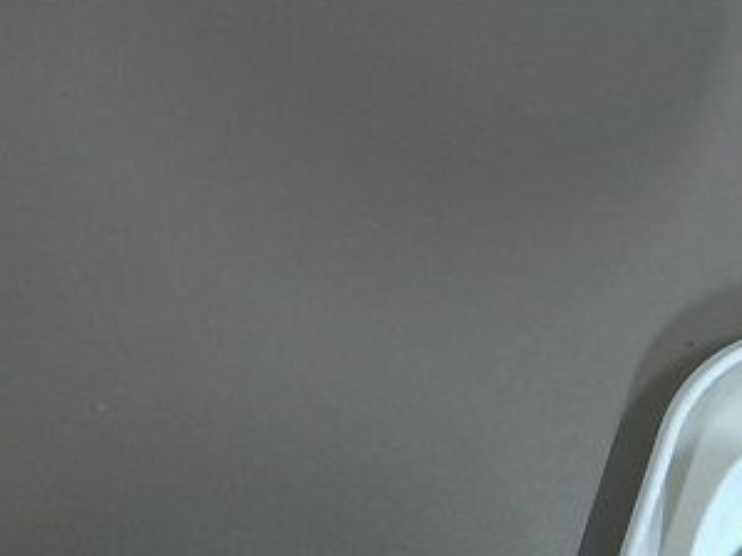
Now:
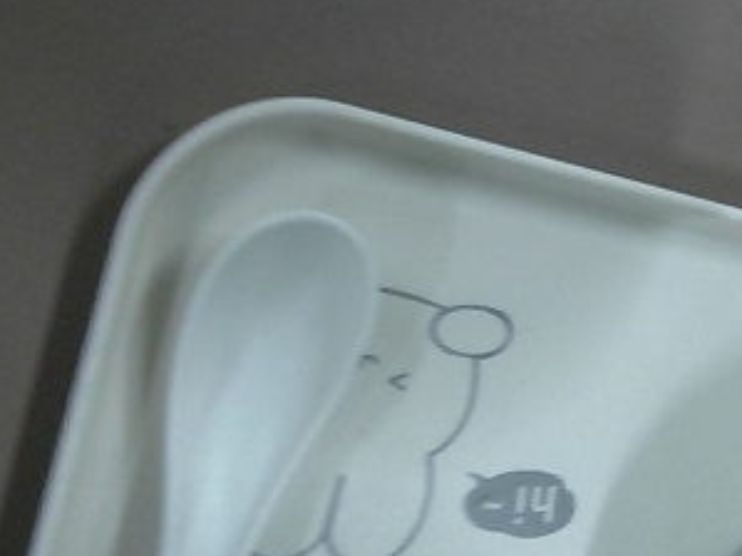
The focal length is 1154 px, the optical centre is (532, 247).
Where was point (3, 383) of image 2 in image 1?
[564, 528]
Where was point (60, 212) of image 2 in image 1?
[614, 406]
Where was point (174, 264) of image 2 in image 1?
[690, 446]
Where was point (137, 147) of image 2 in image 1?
[670, 359]
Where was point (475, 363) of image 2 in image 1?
out of view
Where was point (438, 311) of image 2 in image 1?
out of view
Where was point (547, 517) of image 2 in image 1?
out of view
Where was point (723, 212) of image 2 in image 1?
out of view
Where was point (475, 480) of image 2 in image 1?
out of view
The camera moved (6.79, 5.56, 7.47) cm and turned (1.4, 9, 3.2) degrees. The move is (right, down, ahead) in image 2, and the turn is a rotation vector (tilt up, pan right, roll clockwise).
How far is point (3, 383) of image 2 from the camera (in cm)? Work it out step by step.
In image 1: (564, 528)
Lens distortion: small
Without the rotation = (564, 528) rotated by (-1.4, -9, -3.2) degrees = (398, 563)
Shift in x = 398 − 3 = 395 px
Pixels from centre = 398 − 532 = -134 px
Depth = (focal length × move right − pixels from centre × move ahead) / shift = (1154 × 6.79 − (-134) × 7.47) / 395 = (7835.66 − (-1000.98)) / 395 = 8836.64 / 395 = 22.4 cm
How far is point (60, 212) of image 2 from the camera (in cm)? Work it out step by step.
In image 1: (614, 406)
Lens distortion: small
Without the rotation = (614, 406) rotated by (-1.4, -9, -3.2) degrees = (442, 435)
Shift in x = 442 − 60 = 382 px
Pixels from centre = 442 − 532 = -90 px
Depth = (focal length × move right − pixels from centre × move ahead) / shift = (1154 × 6.79 − (-90) × 7.47) / 382 = (7835.66 − (-672.3)) / 382 = 8507.96 / 382 = 22.3 cm
